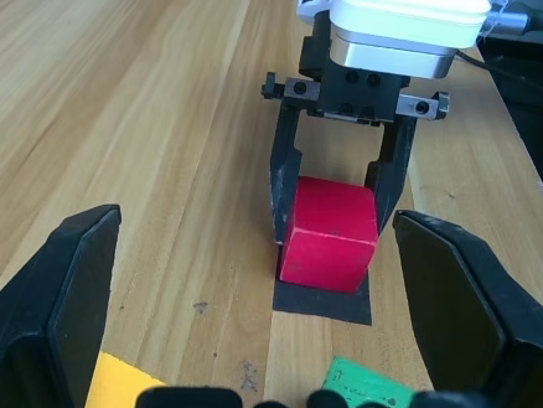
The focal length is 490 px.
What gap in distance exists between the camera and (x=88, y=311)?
93 mm

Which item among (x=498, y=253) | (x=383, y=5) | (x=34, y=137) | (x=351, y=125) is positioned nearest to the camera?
(x=383, y=5)

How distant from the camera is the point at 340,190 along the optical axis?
0.868ft

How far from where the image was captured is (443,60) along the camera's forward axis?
0.19 m

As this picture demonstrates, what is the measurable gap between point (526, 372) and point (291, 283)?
0.19 m

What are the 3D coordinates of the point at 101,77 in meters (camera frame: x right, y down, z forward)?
(-0.142, -0.105, 0.394)

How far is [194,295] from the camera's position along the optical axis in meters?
0.25

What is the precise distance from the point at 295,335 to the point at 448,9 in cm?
15.8

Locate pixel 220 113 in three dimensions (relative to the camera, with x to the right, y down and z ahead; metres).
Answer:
(-0.040, -0.070, 0.378)

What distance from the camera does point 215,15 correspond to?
1.639 ft

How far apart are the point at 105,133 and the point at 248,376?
0.676ft

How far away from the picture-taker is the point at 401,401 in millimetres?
183

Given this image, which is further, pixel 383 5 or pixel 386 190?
pixel 386 190

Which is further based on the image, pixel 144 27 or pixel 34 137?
pixel 144 27

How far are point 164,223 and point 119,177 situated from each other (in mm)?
51

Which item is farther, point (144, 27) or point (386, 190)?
point (144, 27)

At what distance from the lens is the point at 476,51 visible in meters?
0.48

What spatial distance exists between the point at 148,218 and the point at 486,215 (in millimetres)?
213

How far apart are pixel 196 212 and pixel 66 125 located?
0.13 m

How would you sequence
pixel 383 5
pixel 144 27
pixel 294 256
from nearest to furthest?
pixel 383 5 < pixel 294 256 < pixel 144 27

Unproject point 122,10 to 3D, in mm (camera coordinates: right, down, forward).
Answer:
(-152, -197, 485)

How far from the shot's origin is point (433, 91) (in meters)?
0.43

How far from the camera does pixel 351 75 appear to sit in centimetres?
22.9
